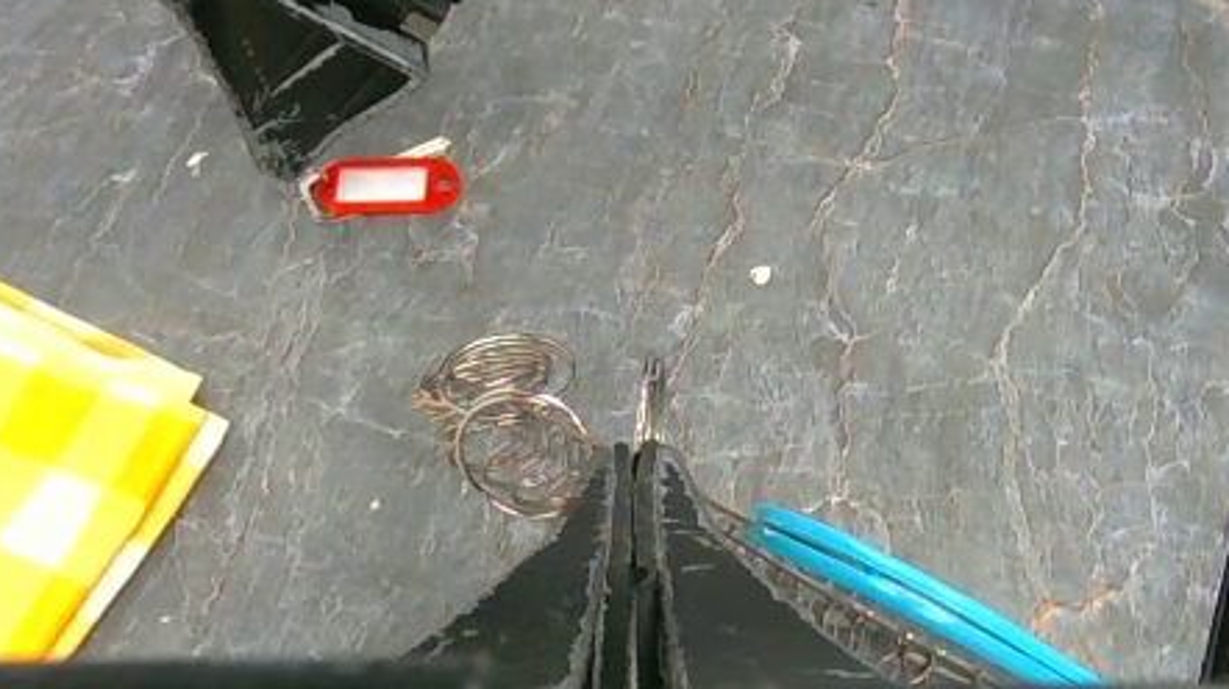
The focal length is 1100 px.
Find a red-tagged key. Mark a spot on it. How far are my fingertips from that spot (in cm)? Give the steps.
Where the fingertips would meet: at (637, 472), depth ≈ 14.9 cm
Red-tagged key: at (360, 187), depth ≈ 36.6 cm
Forward = object depth - fingertip depth = 36.6 - 14.9 = 21.7 cm
Right of the fingertips ≈ -9.6 cm
Down from the fingertips ≈ -6.8 cm
Total distance = sqrt(forward^2 + right^2 + down^2) = sqrt(21.7^2 + (-9.6)^2 + (-6.8)^2) = 24.7 cm
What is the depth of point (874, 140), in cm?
37.1
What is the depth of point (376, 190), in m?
0.365
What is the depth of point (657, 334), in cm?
33.4
